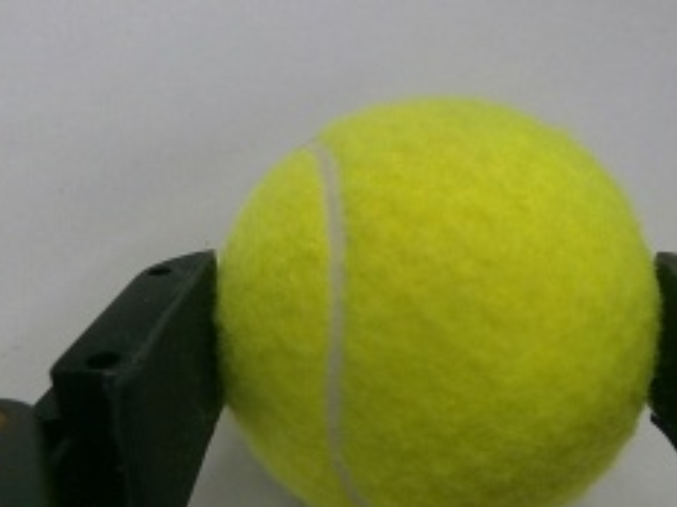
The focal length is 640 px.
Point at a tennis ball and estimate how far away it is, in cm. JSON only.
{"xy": [438, 306], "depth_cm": 7.8}
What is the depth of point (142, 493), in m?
0.08
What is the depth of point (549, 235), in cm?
8.1
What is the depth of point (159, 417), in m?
0.08
